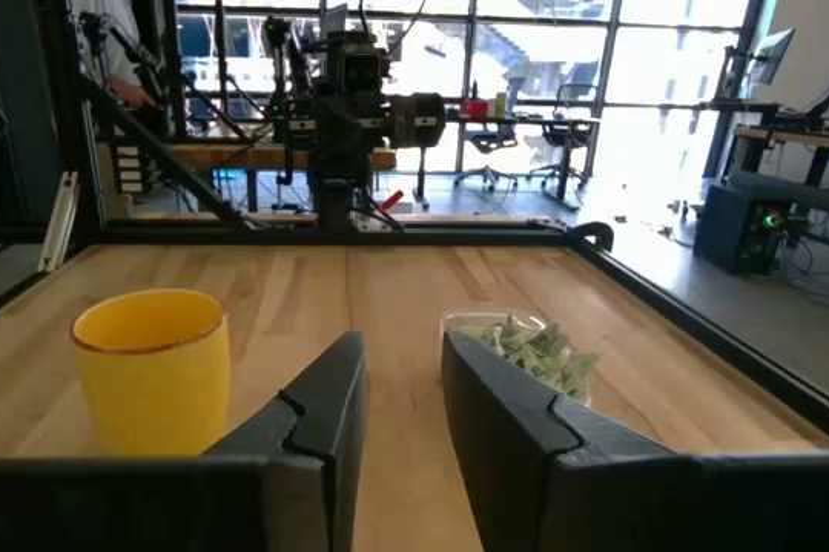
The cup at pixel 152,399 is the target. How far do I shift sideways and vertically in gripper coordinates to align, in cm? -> left: 12.8 cm and down: 10.5 cm
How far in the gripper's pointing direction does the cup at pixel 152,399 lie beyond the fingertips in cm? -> approx. 13.5 cm
